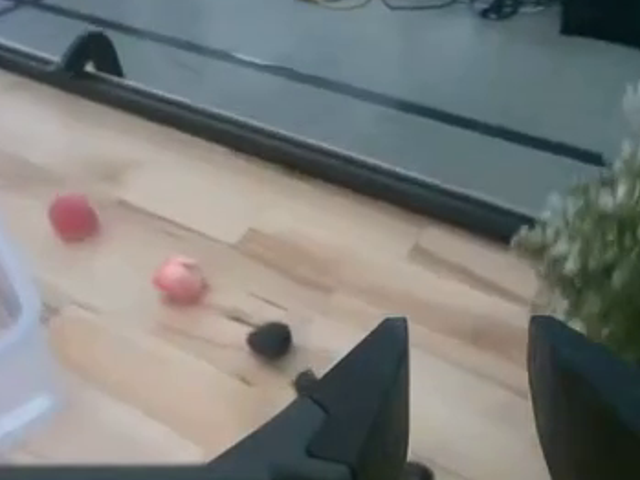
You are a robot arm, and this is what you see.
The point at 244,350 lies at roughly 38.2 centimeters from the camera.
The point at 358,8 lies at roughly 288.3 centimeters from the camera.
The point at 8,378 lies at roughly 31.1 centimeters from the camera.
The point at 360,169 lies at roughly 48.2 centimeters from the camera.
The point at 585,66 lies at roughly 231.8 centimeters from the camera.
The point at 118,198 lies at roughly 50.7 centimeters from the camera.
